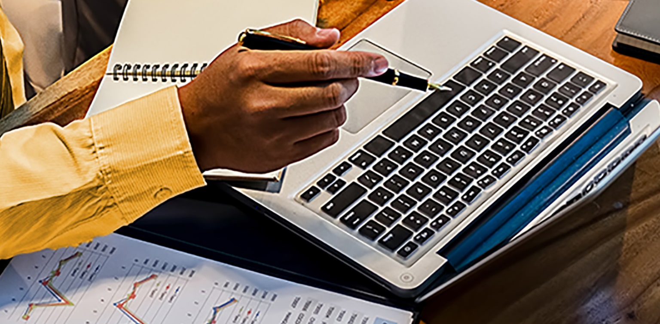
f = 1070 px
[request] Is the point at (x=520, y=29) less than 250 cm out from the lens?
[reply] Yes
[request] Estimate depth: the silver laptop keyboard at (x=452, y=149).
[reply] Approximately 98.0 cm.
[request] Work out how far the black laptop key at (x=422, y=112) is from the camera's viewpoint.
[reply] The depth is 101.9 cm.
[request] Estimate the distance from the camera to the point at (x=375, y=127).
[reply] It's 101.4 cm away.
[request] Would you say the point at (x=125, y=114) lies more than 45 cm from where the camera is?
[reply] Yes
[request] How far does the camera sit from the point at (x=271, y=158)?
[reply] The point at (x=271, y=158) sits about 90.0 cm away.
